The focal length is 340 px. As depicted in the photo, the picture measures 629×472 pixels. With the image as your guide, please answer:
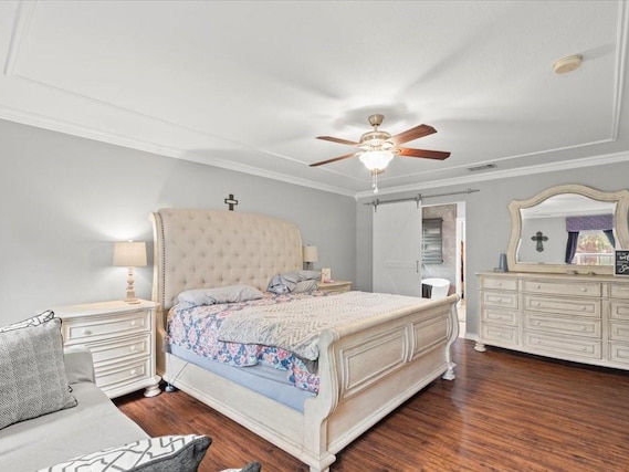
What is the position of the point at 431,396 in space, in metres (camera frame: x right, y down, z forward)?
(1.06, 1.45, 3.10)

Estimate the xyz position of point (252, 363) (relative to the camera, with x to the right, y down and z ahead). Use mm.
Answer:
(-428, 878, 2354)

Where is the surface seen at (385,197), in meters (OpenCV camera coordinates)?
(1.27, -0.69, 6.13)

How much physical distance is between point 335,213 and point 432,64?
4017mm

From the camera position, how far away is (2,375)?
1.33 meters

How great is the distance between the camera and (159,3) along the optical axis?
1583mm

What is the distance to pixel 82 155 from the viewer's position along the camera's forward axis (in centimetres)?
314

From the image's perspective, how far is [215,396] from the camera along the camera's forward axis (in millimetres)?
2749

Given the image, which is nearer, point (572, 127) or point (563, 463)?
point (563, 463)

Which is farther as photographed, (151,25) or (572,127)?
(572,127)

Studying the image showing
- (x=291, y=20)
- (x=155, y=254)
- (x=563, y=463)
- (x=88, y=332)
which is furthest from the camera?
(x=155, y=254)

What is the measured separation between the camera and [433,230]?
321 inches

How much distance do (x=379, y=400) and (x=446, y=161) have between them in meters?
3.07

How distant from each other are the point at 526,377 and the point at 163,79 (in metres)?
4.32

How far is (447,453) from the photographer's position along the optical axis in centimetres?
223

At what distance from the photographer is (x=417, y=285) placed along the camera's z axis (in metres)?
5.70

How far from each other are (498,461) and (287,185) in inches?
158

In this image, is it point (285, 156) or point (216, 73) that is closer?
point (216, 73)

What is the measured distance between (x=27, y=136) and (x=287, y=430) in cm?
313

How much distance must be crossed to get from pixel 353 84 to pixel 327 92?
21cm

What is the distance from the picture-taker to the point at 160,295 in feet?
11.2

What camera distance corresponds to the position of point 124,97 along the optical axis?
2.54 m

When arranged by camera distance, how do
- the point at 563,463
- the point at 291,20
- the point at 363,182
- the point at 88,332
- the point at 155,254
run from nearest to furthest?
the point at 291,20
the point at 563,463
the point at 88,332
the point at 155,254
the point at 363,182
